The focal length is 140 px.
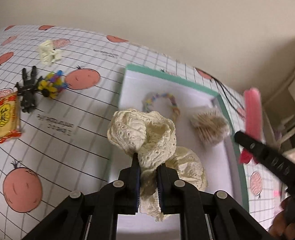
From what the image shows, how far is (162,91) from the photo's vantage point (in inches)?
10.74

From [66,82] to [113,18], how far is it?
1.039 ft

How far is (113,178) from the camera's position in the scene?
0.518 ft

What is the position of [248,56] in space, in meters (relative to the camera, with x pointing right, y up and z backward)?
(0.365, 0.229, -0.365)

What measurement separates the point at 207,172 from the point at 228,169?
0.190 ft

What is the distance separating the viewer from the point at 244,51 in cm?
35.5

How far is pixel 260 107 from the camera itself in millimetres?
146

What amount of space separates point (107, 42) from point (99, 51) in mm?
61

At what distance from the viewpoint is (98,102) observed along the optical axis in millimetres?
216

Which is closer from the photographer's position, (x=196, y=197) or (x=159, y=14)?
(x=196, y=197)

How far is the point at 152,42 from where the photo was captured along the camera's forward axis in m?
0.41

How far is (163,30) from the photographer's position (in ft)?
1.23

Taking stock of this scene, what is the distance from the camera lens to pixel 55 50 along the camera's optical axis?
20.4 centimetres

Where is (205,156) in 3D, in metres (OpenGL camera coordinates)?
(0.102, -0.063, -0.222)

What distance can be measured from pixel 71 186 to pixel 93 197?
0.323ft

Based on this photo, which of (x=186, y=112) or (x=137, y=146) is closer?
(x=137, y=146)

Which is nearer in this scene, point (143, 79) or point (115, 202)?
point (115, 202)

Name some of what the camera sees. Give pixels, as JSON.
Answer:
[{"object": "cream lace fabric scrunchie", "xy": [145, 134]}, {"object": "fuzzy beige hair tie", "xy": [211, 126]}, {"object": "yellow-and-red snack packet", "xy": [7, 118]}]
